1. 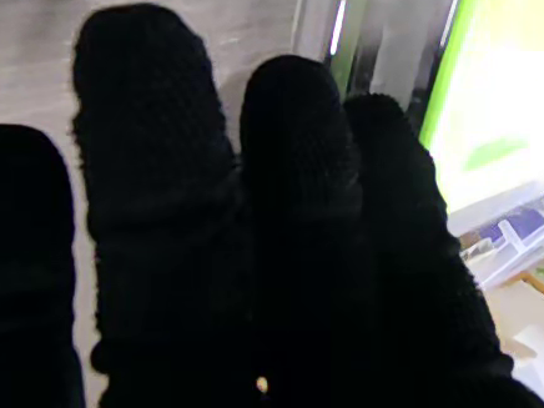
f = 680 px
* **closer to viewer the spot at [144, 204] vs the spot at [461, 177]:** the spot at [144, 204]
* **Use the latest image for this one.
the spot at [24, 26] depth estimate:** 15.0 centimeters
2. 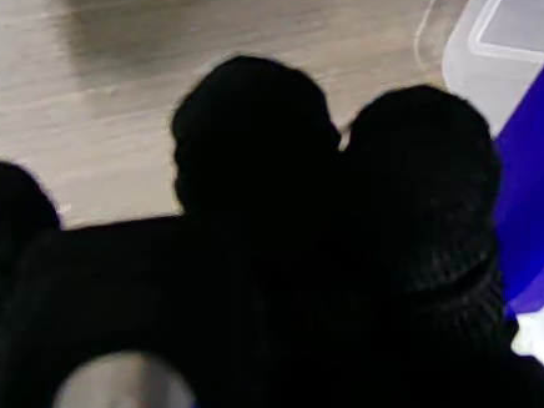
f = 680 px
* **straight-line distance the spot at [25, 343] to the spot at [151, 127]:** 9.6 centimeters
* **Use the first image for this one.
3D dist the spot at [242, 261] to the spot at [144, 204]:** 2.0 centimeters
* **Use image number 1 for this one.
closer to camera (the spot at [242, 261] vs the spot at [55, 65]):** the spot at [242, 261]
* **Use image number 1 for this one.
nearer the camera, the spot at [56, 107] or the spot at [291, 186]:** the spot at [291, 186]
